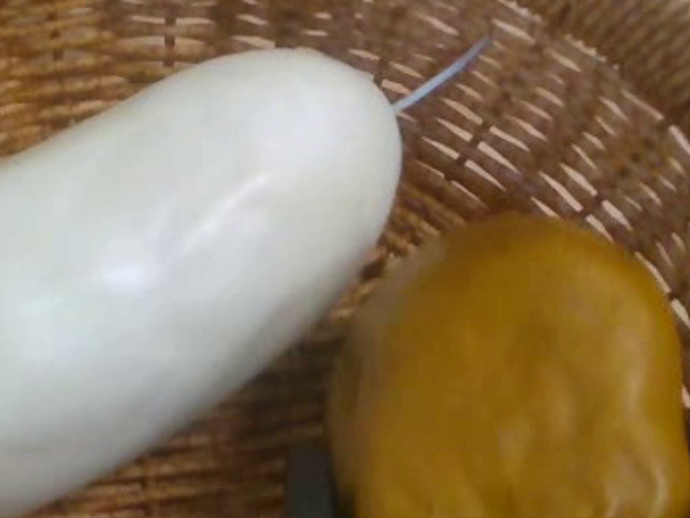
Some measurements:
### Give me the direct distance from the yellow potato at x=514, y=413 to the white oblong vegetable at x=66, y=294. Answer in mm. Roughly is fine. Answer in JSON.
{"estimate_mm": 72}

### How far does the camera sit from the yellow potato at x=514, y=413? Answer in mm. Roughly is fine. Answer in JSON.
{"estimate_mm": 162}

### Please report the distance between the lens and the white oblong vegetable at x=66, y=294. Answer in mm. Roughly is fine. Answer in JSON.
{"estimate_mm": 186}

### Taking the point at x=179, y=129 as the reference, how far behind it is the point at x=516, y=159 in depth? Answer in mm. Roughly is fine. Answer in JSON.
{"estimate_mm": 45}

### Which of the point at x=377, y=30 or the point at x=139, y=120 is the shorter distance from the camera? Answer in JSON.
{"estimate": "point at x=139, y=120"}

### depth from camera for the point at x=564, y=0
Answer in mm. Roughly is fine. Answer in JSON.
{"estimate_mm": 220}

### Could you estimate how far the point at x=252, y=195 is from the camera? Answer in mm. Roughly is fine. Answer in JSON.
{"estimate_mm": 201}

